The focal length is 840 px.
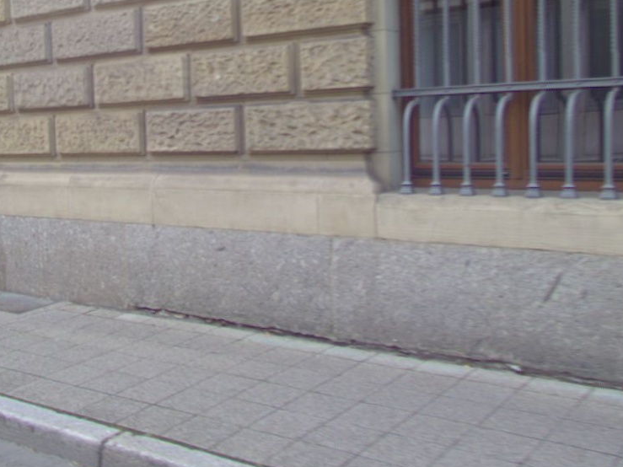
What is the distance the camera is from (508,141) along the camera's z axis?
17.5 feet

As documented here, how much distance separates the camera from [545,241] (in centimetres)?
485

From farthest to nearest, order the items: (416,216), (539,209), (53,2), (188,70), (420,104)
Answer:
(53,2), (188,70), (420,104), (416,216), (539,209)

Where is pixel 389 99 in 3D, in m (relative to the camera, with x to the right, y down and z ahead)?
(0.48, -0.82, 5.42)

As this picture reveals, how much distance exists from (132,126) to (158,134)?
0.83 ft

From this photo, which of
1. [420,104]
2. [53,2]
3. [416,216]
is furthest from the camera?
[53,2]

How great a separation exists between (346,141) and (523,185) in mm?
1069

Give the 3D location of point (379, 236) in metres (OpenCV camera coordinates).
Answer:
(0.40, 0.01, 5.35)

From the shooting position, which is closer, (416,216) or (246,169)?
(416,216)

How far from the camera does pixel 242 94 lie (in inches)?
232

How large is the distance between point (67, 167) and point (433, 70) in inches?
125

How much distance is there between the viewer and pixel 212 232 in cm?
598

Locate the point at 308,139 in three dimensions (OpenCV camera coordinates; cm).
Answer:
(-2, -60, 562)

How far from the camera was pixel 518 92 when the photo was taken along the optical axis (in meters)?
5.25

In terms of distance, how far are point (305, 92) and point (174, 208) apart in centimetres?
130

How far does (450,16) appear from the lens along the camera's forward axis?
5.38m

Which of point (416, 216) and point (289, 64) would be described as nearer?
point (416, 216)

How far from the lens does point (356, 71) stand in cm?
537

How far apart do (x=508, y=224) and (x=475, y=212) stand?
20 cm

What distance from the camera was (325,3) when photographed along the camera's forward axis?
539cm

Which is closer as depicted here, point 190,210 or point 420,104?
point 420,104

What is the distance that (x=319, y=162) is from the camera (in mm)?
5624

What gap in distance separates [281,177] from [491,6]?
1.66m
